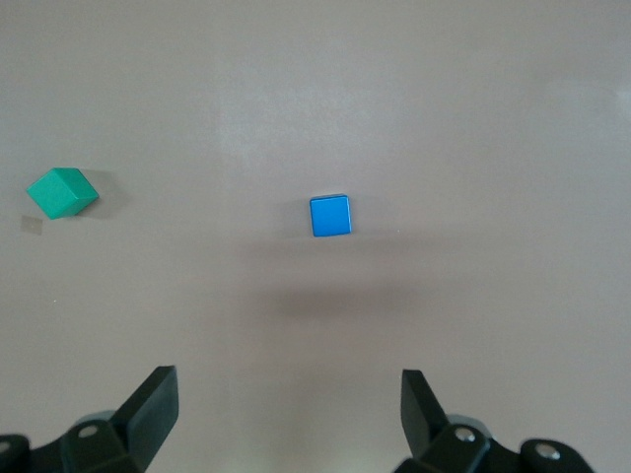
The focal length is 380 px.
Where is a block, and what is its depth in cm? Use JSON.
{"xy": [62, 192], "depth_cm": 48.5}
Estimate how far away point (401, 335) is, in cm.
57.5
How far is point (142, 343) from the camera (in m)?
0.577
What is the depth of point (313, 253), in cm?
55.2
